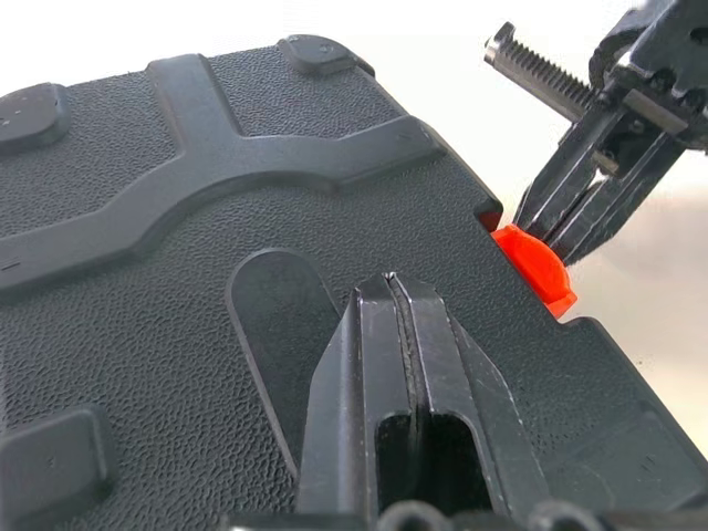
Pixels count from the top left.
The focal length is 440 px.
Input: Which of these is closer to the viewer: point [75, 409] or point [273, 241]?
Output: point [75, 409]
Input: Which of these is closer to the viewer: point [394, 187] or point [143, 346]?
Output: point [143, 346]
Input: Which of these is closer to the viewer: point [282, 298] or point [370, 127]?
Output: point [282, 298]
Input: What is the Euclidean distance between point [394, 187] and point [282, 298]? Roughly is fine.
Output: 5 centimeters
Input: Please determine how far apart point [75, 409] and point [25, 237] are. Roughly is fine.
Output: 5 centimeters
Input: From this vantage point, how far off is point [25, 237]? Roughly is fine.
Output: 11 centimeters
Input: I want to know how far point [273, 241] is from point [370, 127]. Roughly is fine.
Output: 5 centimeters
